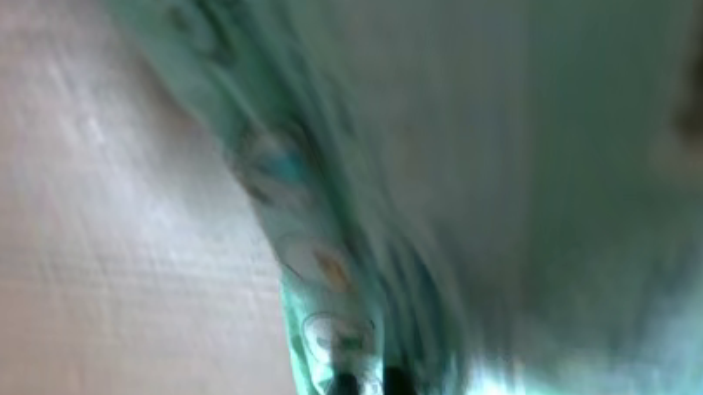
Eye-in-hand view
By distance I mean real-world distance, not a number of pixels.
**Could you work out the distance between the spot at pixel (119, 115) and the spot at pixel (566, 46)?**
6 centimetres

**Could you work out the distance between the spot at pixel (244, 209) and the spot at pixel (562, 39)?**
5 centimetres

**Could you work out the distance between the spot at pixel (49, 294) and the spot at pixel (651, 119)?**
10 centimetres

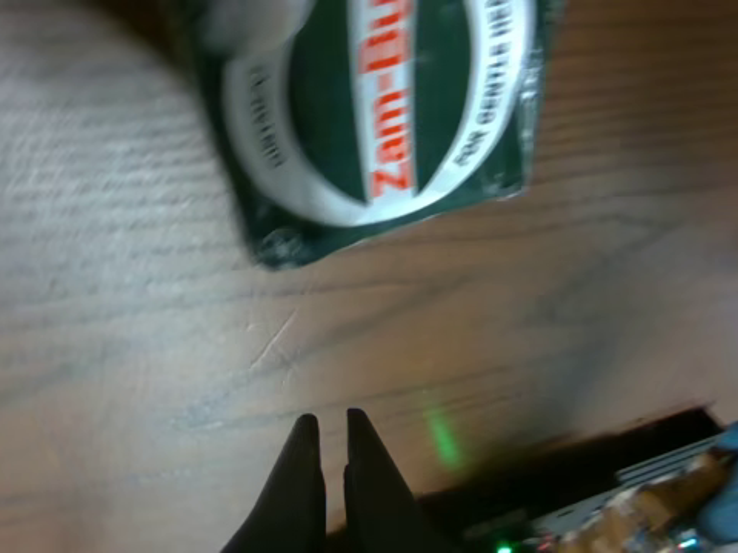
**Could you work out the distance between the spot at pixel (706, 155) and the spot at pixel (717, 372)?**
22 centimetres

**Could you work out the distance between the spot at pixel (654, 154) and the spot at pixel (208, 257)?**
14 centimetres

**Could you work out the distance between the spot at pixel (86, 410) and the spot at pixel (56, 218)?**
7 centimetres

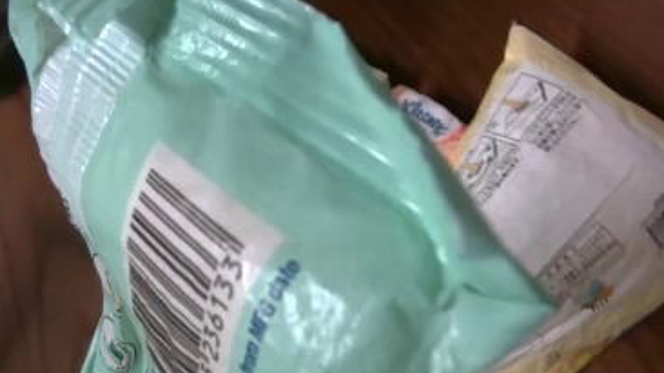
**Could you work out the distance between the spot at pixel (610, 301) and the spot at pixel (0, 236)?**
41 centimetres

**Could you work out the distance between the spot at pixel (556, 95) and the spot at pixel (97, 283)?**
30 centimetres

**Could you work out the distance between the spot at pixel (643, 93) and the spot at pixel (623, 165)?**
9 centimetres

